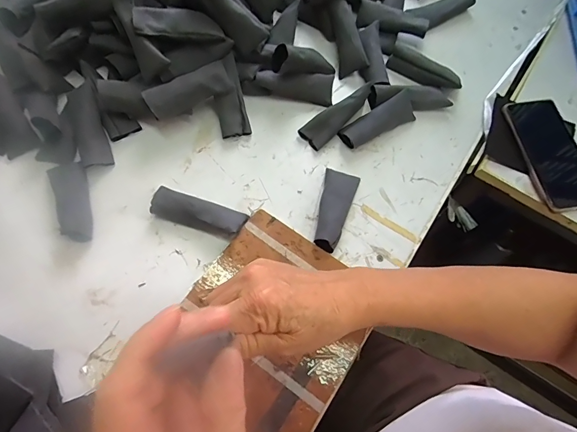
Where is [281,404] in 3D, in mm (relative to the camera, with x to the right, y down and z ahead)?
(-7, 182, 348)

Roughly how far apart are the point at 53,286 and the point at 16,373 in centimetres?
8.9

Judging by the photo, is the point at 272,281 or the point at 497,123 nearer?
the point at 272,281

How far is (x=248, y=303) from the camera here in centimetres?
22.1

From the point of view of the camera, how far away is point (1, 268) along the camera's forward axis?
0.40 m

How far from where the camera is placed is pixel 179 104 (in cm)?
44.5

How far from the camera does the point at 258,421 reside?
341mm

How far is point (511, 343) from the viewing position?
11.26 inches

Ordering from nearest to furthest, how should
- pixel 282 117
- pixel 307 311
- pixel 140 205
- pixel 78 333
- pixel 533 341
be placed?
pixel 307 311 → pixel 533 341 → pixel 78 333 → pixel 140 205 → pixel 282 117

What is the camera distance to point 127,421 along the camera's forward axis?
0.14m

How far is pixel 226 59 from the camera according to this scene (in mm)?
470

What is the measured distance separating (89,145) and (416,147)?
1.352ft

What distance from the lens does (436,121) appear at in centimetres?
50.3

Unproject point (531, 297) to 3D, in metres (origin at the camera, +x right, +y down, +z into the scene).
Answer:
(0.182, 0.061, 0.271)

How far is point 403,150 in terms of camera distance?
484mm

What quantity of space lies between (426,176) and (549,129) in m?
0.35

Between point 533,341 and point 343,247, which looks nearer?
point 533,341

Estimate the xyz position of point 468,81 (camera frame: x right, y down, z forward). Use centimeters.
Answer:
(25.3, -18.9, 51.6)

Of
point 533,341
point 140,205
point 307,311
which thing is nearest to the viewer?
point 307,311

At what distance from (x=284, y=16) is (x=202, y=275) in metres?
0.39

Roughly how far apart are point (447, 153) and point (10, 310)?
1.782 feet

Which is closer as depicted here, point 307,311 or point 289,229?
point 307,311

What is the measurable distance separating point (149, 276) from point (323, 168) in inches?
9.59
